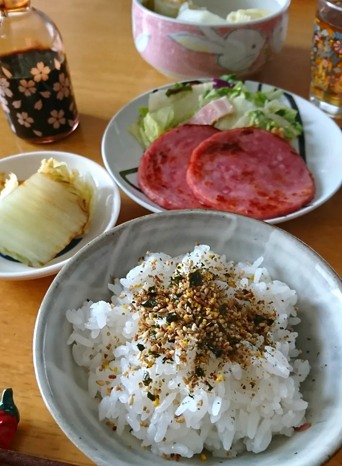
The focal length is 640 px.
camera to the sliced salami near <250, 174> distance pls
Answer in cm. Answer in a sentence. Answer: The distance between the lens and the sliced salami near <250, 174> is 40.9 cm.
depth from camera for the white rice
Answer in cm. Answer in a sentence. Answer: Looking through the camera, the white rice is about 30.5 cm away.
How far away from the viewer does the spot at <287, 312> sit? Answer in cm. Answer in a sentence. Answer: In camera coordinates, the spot at <287, 312> has a depth of 33.1 cm.
What's the 3D distance the white rice near <202, 409> to the sliced salami near <250, 174>? Answer in cm. Answer in a sentence. Answer: Taking depth into account, the white rice near <202, 409> and the sliced salami near <250, 174> are 16.4 cm apart.
So is the shredded lettuce further from the camera than 80 cm, would you say? Yes or no? Answer: no
Estimate depth: the spot at <121, 354>. Answer in cm. Answer in a sentence. Answer: The z-distance from the camera to the spot at <121, 354> is 32.5 cm.
Please report the distance between the lens and the spot at <331, 181>. Answer in cm. Answer in a sentence. Answer: In this image, the depth of the spot at <331, 181> is roughly 40.8 cm.
What's the as-the-crow-flies distance from the shredded lettuce near <207, 92> to the spot at <331, 181>? Answer in cm. Answer in a sentence. Answer: Measured point to point, the shredded lettuce near <207, 92> and the spot at <331, 181> are 12.1 cm apart.
